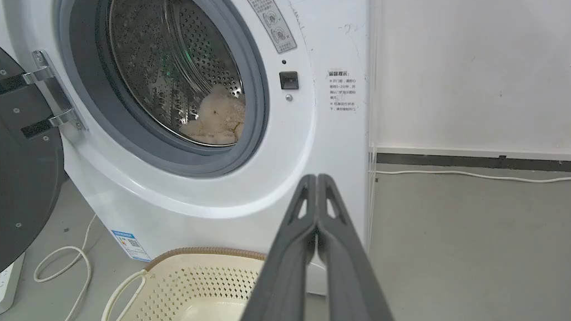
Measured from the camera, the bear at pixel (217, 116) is 24.8 inches away.
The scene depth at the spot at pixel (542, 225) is 24.3 inches.
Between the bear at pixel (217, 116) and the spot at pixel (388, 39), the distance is 20.0 inches.
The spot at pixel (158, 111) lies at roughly 22.8 inches from the camera.
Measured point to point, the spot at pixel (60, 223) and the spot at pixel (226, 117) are 31.6 inches apart.
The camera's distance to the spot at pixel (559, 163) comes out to 28.6 inches.
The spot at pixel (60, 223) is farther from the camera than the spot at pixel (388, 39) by 9.6 inches.
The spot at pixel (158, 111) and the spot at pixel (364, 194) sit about 17.7 inches from each other.
